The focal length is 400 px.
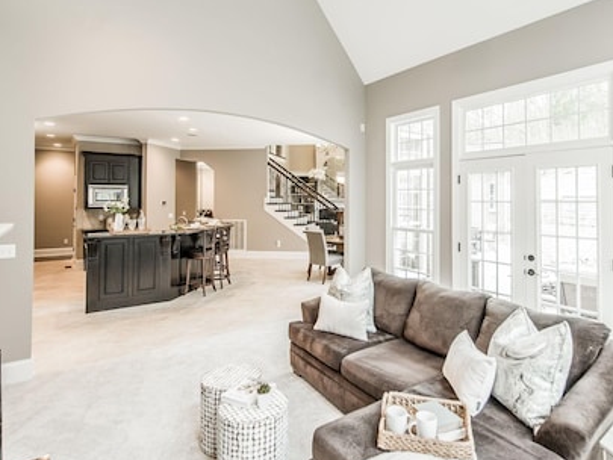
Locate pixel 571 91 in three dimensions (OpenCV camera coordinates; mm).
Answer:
(2484, -1297, 3448)

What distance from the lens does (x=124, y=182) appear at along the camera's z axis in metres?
9.19

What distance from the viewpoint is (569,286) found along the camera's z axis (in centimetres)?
355

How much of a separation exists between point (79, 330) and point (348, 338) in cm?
358

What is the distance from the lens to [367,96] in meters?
5.86

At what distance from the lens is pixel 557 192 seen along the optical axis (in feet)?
11.8

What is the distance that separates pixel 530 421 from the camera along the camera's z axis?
2.05 metres

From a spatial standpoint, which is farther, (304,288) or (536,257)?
(304,288)

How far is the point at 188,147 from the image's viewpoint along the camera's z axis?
10.2m

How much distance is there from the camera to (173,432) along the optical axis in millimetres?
2986

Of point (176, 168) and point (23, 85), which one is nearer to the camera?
point (23, 85)

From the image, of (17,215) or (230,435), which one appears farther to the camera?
(17,215)

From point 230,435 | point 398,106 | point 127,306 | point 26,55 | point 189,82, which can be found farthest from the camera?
point 127,306

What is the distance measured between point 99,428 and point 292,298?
12.3 ft

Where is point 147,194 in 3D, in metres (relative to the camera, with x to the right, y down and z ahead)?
(-3.48, -0.84, 9.16)

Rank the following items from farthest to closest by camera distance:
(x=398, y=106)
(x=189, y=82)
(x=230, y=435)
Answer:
1. (x=398, y=106)
2. (x=189, y=82)
3. (x=230, y=435)

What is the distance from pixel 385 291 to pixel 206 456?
1845mm

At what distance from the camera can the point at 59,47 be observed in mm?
3829

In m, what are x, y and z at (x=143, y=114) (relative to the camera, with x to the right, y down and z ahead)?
(-2.45, -1.78, 6.13)

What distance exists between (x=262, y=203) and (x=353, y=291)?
7.01m

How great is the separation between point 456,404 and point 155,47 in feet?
14.0

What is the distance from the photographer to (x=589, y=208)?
336 centimetres

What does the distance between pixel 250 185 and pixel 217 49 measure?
232 inches
